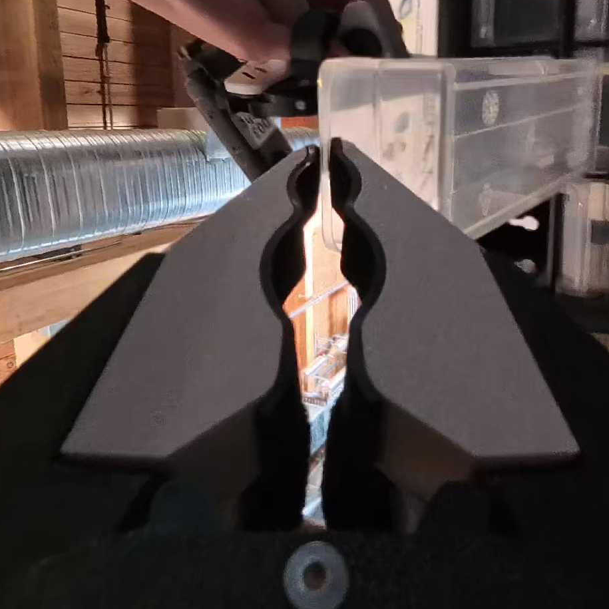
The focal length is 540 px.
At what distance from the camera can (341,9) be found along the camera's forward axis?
31.9 centimetres

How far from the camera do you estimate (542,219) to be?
254mm

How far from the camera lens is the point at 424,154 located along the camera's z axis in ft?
0.471

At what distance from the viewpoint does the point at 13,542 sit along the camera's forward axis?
2.48 inches

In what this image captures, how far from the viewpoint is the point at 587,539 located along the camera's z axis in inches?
2.39

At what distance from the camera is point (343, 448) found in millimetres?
241

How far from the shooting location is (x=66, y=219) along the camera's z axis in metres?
2.071

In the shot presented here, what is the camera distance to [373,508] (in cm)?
25.5

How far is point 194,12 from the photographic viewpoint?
0.287 m
